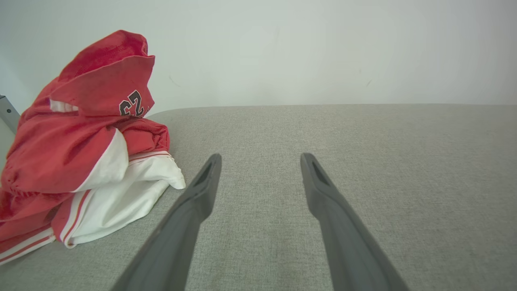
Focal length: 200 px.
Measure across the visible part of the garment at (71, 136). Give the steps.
Actual size ~ 17.5 cm
Edges: (57, 77), (96, 238)
Size in pixels = sqrt((96 - 57)**2 + (238 - 77)**2) = 166 px
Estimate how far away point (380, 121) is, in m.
0.347
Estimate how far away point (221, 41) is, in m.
0.527
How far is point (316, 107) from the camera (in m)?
0.413
